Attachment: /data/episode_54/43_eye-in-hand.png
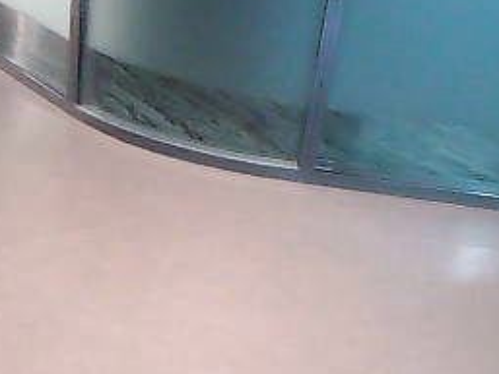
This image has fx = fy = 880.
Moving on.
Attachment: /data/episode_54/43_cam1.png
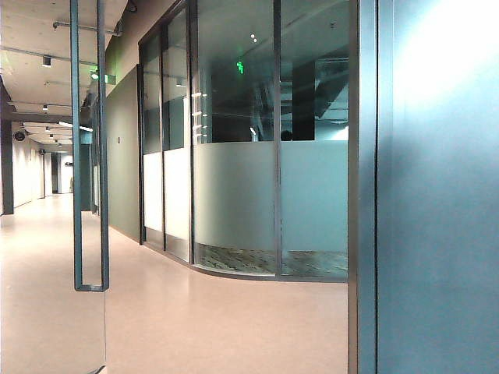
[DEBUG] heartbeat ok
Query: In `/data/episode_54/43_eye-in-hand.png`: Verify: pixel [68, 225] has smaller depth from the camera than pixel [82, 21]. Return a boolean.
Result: true
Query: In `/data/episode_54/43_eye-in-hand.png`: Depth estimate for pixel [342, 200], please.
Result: Maybe 294 cm.
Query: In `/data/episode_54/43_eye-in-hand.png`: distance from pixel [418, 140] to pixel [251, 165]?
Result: Straight line: 58 cm.
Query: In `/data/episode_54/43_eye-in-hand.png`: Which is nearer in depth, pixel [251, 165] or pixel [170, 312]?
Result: The nearer one is pixel [170, 312].
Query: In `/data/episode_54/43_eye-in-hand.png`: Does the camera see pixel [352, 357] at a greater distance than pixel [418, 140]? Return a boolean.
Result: false
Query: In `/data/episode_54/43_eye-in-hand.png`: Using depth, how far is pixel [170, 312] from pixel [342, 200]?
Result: approx 108 cm
